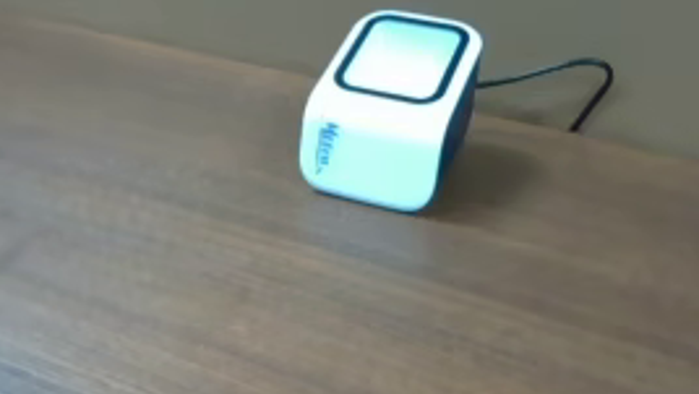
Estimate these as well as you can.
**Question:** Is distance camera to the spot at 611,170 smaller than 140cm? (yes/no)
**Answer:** yes

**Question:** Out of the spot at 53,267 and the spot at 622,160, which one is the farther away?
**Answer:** spot at 622,160

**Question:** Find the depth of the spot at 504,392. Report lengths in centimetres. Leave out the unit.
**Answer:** 38.4

